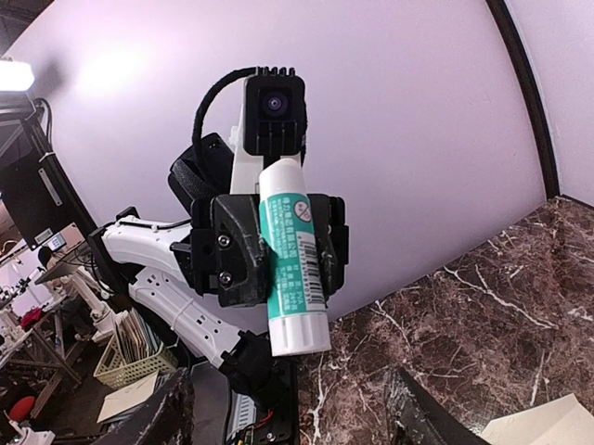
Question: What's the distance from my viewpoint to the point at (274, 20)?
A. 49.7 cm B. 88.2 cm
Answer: A. 49.7 cm

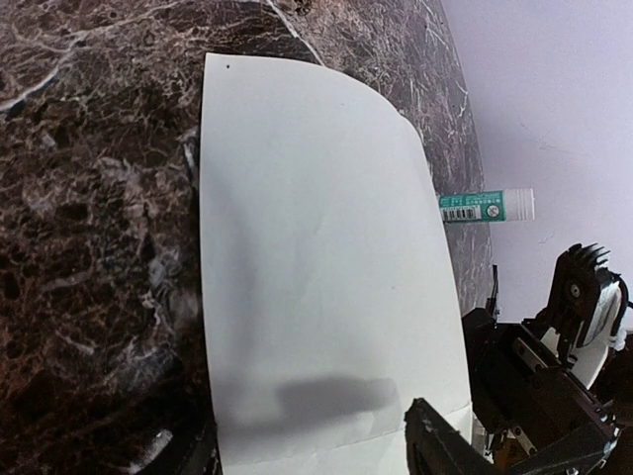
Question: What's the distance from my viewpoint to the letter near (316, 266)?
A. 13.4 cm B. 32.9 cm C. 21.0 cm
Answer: A. 13.4 cm

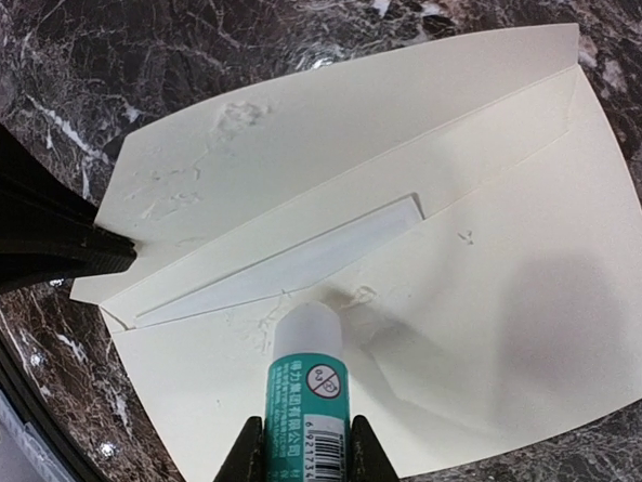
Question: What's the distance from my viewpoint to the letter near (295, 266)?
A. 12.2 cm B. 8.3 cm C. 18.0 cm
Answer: A. 12.2 cm

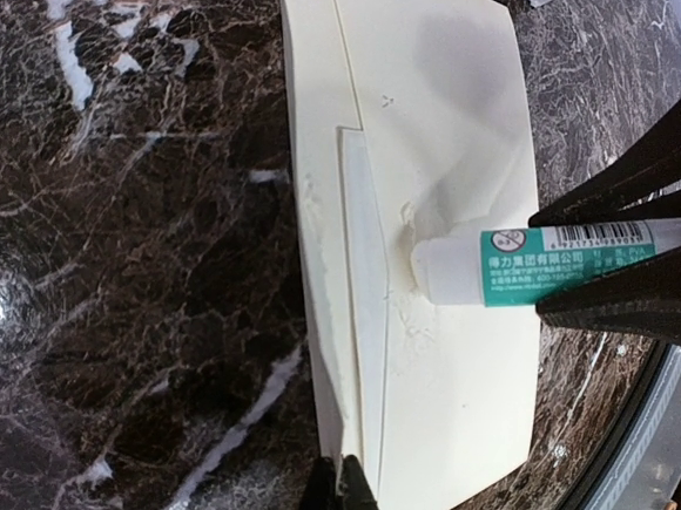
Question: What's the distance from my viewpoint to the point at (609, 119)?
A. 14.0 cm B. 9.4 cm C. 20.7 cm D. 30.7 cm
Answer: C. 20.7 cm

